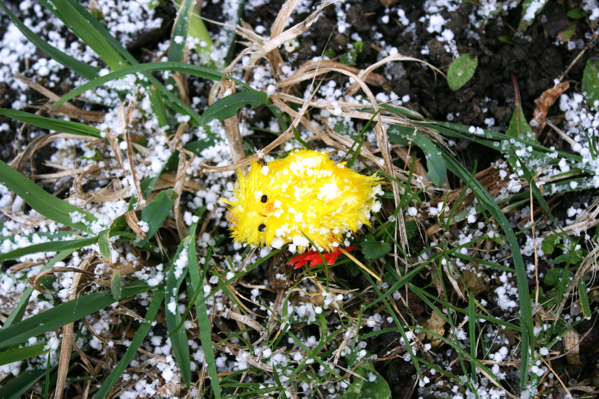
Measured across, the small green leaf near [232, 105] comes to 7 millimeters.
The maximum extent of the red plastic foot is roughly 26 millimeters.
The distance separating the green grass blade near [515, 258] and the red plastic foot near [317, 258] is roughly 68 millimeters.
